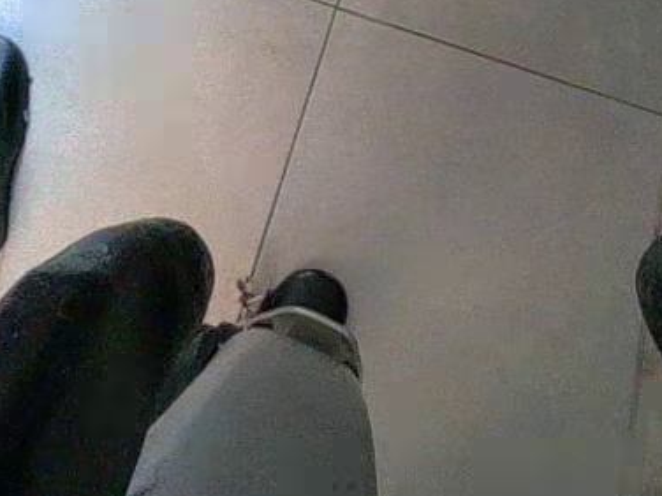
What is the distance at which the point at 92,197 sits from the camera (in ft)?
2.02

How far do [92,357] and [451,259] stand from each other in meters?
0.57

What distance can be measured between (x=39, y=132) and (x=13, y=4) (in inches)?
4.44

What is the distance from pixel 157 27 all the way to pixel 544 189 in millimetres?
367

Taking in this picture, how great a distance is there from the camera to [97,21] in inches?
23.70

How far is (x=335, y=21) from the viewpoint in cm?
60.1

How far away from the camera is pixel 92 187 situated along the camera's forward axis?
2.022 feet

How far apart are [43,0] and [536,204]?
464 millimetres

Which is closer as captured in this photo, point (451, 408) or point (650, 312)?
point (650, 312)

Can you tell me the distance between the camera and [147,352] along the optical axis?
0.276 ft

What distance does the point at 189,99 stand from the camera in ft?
2.00

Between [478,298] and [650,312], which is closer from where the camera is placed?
[650,312]

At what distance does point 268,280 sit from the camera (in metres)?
0.62

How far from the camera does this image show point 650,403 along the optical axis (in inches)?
25.23

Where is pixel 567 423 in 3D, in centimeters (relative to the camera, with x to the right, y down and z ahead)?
(21.2, 15.6, 64.3)

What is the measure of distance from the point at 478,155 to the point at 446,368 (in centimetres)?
19.0

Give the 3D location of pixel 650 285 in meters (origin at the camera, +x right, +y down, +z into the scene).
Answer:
(0.044, 0.005, 0.097)

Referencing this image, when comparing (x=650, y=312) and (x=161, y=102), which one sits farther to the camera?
(x=161, y=102)

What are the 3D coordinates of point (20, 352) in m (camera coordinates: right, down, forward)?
(-0.028, 0.009, 0.066)

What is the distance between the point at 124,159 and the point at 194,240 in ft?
1.76

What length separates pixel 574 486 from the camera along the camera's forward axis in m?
0.65
